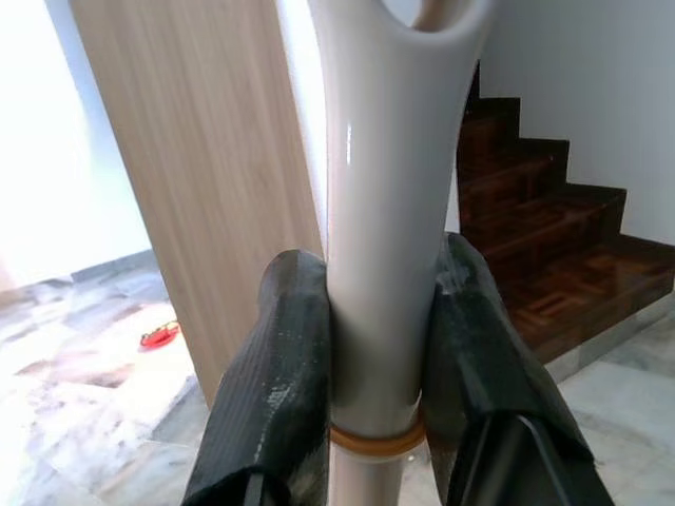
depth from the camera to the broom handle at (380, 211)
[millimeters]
66
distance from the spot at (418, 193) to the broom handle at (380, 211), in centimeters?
0.6
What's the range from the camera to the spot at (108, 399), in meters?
1.474
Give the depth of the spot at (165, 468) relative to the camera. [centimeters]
114.8
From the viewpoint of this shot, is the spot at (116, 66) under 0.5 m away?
Nope
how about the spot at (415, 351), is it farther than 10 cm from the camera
Nope
